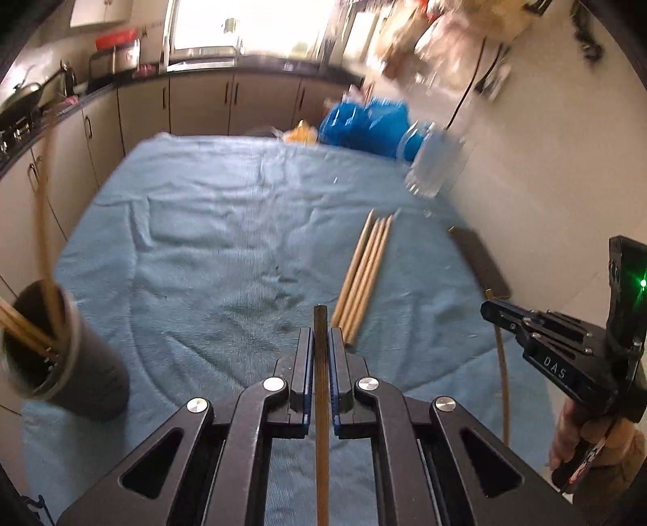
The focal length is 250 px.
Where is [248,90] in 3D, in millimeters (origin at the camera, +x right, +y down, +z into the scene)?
(-394, -969, 1037)

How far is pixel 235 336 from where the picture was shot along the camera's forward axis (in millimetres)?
211

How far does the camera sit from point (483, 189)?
51.8 centimetres

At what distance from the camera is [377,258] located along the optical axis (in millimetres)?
314

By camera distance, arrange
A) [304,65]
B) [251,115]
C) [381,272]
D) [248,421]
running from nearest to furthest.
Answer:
1. [248,421]
2. [381,272]
3. [251,115]
4. [304,65]

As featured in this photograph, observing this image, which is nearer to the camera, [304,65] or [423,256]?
[423,256]

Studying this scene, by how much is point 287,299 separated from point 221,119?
1357 mm

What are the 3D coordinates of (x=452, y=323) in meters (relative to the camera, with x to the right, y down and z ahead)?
(0.169, 0.069, 0.284)

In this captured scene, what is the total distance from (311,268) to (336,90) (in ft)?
4.311

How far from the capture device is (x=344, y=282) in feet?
0.930

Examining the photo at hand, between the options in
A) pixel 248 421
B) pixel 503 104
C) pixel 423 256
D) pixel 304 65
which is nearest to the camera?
pixel 248 421

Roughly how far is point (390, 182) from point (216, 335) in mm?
438

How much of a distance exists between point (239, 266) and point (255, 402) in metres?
0.213

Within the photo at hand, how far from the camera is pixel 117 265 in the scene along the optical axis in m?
0.213

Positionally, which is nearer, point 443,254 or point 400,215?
point 443,254

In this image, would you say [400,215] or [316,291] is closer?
[316,291]

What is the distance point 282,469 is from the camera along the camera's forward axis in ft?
0.481

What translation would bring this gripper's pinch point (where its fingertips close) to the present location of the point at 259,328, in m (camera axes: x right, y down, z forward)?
(-0.057, 0.019, 0.092)

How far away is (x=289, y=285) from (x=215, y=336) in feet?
0.310

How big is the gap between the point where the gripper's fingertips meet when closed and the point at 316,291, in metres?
0.136

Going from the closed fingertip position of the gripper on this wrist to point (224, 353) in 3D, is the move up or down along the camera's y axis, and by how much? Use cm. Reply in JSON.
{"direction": "down", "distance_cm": 3.7}

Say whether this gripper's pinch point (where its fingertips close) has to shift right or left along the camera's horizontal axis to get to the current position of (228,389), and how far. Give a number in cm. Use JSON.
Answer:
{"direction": "left", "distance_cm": 7.6}

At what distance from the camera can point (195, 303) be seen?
21.9cm

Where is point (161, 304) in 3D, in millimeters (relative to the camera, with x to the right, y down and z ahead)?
(-157, 33, 206)

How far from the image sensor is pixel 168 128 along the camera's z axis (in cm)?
107.0

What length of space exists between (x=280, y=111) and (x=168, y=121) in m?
0.661

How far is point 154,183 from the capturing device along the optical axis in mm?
311
